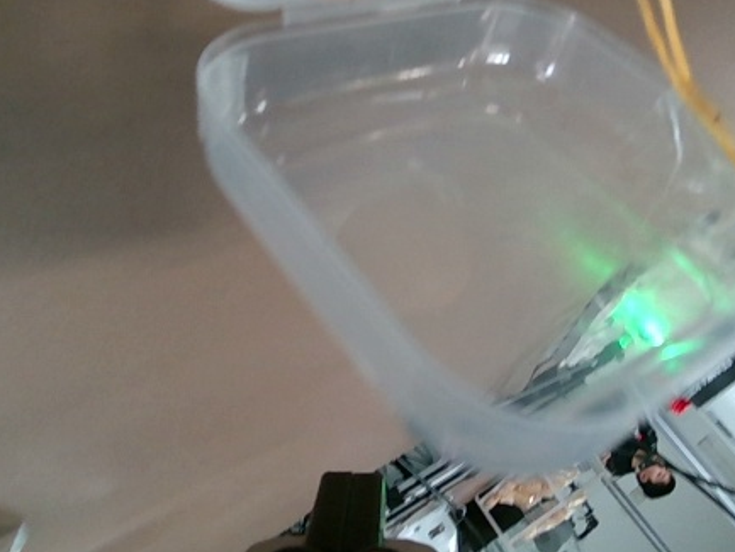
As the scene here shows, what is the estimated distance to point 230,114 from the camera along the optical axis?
5.12 inches

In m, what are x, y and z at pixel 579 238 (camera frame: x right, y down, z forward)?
(0.054, -0.010, 0.165)

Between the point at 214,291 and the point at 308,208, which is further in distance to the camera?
the point at 214,291

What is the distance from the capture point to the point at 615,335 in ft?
0.510

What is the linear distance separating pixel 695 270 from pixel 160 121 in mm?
147

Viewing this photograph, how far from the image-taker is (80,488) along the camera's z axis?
342 millimetres

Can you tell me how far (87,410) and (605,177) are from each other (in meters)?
0.231

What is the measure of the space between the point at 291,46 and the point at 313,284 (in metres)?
0.054

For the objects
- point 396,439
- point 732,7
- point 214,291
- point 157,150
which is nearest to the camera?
point 157,150

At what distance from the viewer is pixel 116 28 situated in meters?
0.156

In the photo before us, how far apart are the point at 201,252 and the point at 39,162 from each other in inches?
3.05

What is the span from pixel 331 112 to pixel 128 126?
6.5 cm

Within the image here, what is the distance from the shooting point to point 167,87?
17.8cm

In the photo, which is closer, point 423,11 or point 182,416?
point 423,11

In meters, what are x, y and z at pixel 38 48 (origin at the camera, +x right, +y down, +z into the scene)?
(-0.074, -0.052, 0.149)

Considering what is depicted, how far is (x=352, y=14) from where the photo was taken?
0.140 meters

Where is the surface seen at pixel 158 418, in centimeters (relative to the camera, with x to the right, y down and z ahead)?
(-10.3, 7.1, 33.1)

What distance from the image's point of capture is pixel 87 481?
1.115ft

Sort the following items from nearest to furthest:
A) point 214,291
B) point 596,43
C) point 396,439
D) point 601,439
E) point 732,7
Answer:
point 601,439 < point 596,43 < point 214,291 < point 732,7 < point 396,439

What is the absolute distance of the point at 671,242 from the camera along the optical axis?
16.2 centimetres

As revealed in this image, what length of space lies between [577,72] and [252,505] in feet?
1.619

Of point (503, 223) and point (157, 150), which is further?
point (157, 150)

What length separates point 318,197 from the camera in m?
0.145
